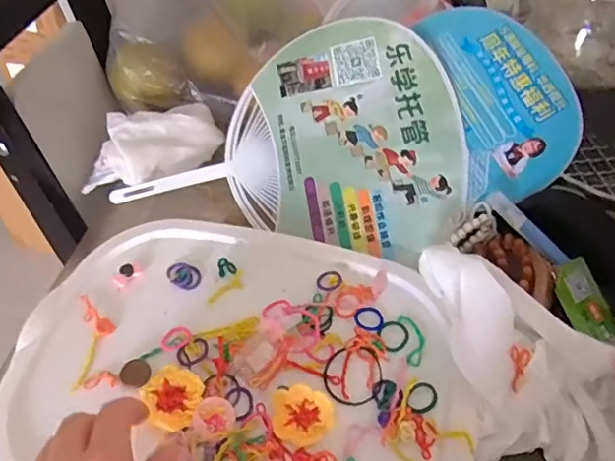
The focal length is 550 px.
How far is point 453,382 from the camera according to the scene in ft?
1.224

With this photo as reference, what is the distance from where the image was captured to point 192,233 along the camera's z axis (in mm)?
457

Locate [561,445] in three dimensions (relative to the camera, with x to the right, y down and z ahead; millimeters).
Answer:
(162, 138, 353)

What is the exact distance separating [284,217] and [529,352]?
22.1 centimetres

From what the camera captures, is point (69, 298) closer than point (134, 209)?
Yes

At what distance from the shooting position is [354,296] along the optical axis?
42.0cm

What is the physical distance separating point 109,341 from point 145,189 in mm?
164

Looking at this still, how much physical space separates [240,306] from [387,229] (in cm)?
13.7

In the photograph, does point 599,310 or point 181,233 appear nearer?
point 599,310

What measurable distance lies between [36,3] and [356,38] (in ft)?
0.942

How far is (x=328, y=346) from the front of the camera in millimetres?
395

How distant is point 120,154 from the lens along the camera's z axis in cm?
50.2

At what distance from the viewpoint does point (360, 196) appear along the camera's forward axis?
1.528ft

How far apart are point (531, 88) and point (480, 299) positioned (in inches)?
7.74

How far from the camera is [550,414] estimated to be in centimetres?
35.5

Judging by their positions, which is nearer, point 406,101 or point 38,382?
point 38,382

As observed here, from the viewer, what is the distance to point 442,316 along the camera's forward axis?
40.3 cm

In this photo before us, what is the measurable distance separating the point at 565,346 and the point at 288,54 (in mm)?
334

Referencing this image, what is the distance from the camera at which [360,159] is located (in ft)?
1.548

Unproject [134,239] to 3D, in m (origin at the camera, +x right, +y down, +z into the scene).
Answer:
(-0.144, 0.007, 0.455)

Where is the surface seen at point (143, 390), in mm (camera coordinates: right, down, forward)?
(-112, 110, 372)

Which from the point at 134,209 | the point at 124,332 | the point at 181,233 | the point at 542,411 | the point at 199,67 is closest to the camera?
the point at 542,411

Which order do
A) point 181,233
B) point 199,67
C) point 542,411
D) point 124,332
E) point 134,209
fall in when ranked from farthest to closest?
point 199,67, point 134,209, point 181,233, point 124,332, point 542,411
